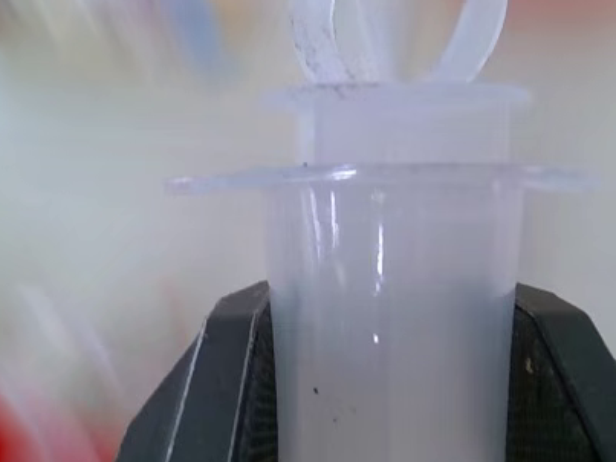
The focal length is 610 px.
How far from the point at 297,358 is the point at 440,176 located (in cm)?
3.0

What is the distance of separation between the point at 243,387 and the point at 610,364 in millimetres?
41

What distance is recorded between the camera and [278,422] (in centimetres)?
8.2

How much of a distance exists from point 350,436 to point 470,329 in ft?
0.068

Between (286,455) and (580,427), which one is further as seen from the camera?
(286,455)

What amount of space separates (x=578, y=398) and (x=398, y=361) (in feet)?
0.071

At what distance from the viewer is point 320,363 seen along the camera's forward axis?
0.255 ft

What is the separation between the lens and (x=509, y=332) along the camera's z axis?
0.078m

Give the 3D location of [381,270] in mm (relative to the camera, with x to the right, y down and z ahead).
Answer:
(9, 5, 74)

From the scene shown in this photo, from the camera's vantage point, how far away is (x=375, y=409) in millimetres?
76

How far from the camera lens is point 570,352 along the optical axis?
0.223 ft

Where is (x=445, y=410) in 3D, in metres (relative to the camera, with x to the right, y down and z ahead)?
(0.018, 0.023, 0.075)

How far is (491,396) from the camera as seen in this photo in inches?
3.02

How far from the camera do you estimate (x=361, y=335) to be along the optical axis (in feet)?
0.248

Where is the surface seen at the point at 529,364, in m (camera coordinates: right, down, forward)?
(0.027, 0.016, 0.073)

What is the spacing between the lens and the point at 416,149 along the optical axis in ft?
0.249

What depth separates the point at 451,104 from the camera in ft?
0.249

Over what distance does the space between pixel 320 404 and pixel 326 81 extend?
0.144 feet
